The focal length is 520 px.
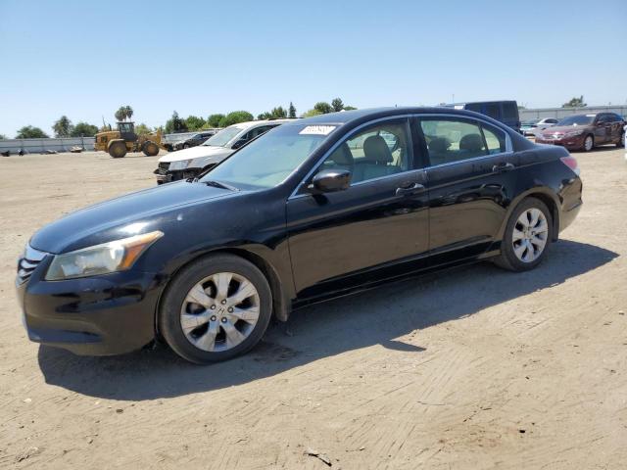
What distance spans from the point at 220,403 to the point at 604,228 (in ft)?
18.7

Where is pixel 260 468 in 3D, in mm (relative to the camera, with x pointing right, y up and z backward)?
(-251, -1098, -2436)

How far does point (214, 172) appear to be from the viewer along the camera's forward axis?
4.65 metres

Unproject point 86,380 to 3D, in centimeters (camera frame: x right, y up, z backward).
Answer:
(-148, -95, -338)

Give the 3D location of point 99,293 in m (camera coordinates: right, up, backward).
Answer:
(-1.29, -0.35, -3.12)

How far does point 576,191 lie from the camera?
5.31m

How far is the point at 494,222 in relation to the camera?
15.4ft

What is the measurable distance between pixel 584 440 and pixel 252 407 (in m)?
1.72

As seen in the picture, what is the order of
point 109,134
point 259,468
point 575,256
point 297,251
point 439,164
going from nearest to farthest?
point 259,468 < point 297,251 < point 439,164 < point 575,256 < point 109,134

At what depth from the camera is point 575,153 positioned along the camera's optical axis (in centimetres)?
1912

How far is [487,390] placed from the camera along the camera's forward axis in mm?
3020

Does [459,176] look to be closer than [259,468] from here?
No

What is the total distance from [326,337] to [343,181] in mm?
1153

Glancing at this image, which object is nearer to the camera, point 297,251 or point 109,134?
point 297,251

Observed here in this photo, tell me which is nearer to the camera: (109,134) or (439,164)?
(439,164)

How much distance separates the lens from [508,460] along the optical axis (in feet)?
7.93

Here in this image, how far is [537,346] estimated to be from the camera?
3.54 metres

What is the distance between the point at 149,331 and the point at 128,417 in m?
0.54

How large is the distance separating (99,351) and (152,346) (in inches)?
13.1

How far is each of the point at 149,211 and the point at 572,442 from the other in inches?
112

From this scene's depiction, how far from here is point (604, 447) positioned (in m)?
2.46

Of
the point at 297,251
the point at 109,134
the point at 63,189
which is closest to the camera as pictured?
the point at 297,251

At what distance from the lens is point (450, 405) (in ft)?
9.47
